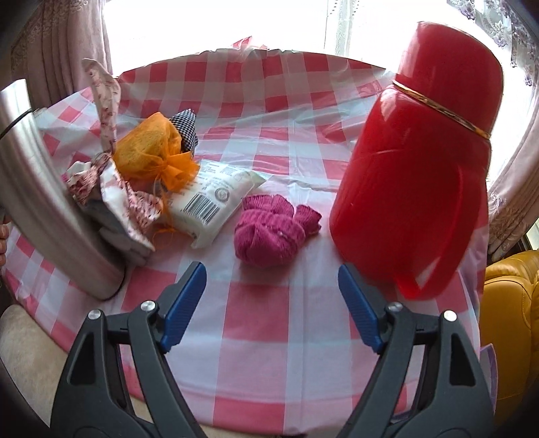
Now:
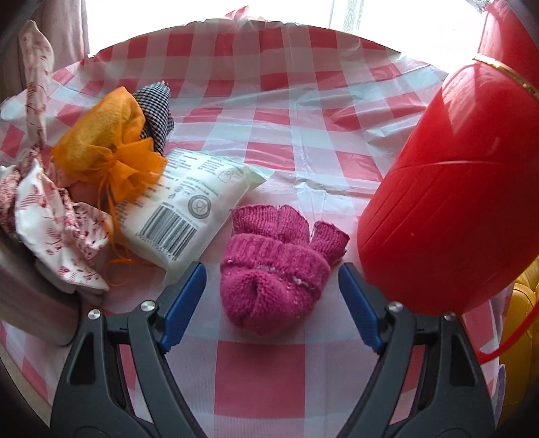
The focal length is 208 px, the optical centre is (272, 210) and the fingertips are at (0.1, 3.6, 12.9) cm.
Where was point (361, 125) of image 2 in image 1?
[346, 137]
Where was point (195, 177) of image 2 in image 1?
[219, 177]
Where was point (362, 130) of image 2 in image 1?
[347, 141]
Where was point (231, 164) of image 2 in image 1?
[242, 169]
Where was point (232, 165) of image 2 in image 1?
[243, 170]
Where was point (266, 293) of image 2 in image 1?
[259, 233]
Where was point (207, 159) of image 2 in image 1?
[225, 166]
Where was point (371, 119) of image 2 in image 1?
[354, 132]
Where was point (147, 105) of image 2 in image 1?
[180, 127]
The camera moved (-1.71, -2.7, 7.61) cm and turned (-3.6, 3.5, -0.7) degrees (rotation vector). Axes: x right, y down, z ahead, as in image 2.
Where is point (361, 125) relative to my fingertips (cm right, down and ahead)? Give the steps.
In image 1: (346, 137)
Lens distortion: too large to triangulate
Depth ≈ 27.7 cm
Right of the camera ≈ 13.6 cm
Down from the camera ≈ -12.9 cm
Offset = (right, down, depth) - fingertips = (13.6, -12.9, 27.7) - (0.1, 3.6, 12.9) = (13.5, -16.5, 14.8) cm
Would the fingertips close on that exact spot? no
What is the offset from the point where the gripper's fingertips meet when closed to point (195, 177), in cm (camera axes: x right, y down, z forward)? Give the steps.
In image 1: (219, 177)
Lens distortion: small
With the camera's turn undone = (219, 177) rotated by (3.6, -3.5, 0.7) degrees = (205, 162)
Parallax in y = 162 - 177 = -15 px
Pixels from centre = 162 - 210 = -48 px
Depth = (focal length · move down - pixels from centre · move ahead) / parallax = (208 · (-2.7) - (-48) · 7.61) / (-15) = (-561.6 - (-365.28)) / (-15) = -196.32 / (-15) = 13.1 cm
Right of the camera ≈ -5.1 cm
Down from the camera ≈ -2.2 cm
Offset = (right, down, depth) - fingertips = (-5.1, -2.2, 13.1) - (0.1, 3.6, 12.9) = (-5.2, -5.8, 0.2) cm
Would the fingertips close on that exact spot? no
